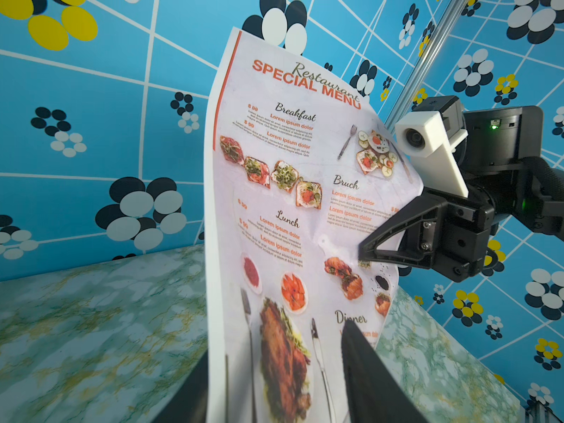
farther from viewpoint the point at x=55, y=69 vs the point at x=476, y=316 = The point at x=476, y=316
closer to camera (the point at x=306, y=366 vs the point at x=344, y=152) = The point at x=306, y=366
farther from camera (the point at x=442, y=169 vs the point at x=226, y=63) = The point at x=442, y=169
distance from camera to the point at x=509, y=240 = 0.645 m
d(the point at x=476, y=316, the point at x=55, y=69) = 1.073 m
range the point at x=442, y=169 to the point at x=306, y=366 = 0.193 m
